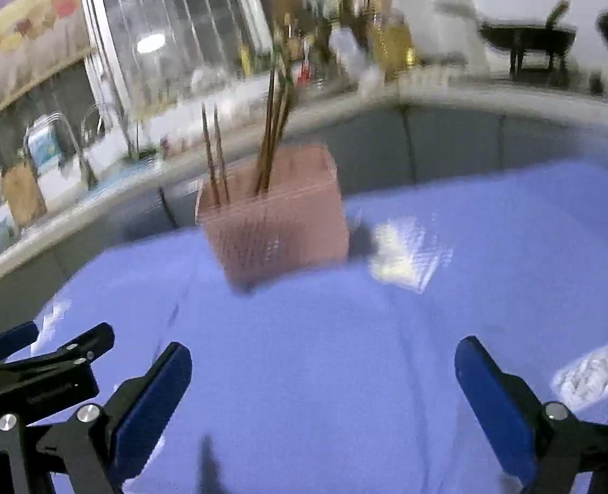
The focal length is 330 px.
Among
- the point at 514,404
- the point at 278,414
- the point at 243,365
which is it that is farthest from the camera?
the point at 243,365

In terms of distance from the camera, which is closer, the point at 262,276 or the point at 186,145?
the point at 262,276

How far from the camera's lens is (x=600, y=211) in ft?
1.002

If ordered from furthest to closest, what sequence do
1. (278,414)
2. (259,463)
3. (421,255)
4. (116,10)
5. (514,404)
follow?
(116,10), (421,255), (278,414), (259,463), (514,404)

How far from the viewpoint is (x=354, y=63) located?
107.1cm

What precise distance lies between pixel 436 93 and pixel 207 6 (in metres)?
1.197

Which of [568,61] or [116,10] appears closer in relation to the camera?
[568,61]

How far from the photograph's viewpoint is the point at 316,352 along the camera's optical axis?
0.280 meters

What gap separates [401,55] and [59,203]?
146.1 cm

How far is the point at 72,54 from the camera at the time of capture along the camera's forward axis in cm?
95.1

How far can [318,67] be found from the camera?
1.136m

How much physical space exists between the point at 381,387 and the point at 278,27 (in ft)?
4.814

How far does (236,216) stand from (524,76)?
2.632 feet

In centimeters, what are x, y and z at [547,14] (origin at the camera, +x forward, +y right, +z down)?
(64.9, 79.2, -78.4)

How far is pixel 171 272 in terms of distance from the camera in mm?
481

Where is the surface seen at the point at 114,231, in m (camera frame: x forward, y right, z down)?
(0.770, -0.504, -0.043)

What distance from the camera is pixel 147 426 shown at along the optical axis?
80 millimetres

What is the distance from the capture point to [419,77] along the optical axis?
3.042 feet

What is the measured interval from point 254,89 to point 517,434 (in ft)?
4.542

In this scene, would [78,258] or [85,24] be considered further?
[85,24]

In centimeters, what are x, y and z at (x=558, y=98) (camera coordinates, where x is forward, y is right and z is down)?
(42.8, 46.7, -28.1)

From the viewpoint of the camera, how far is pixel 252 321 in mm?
338

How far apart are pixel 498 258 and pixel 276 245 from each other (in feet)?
0.799
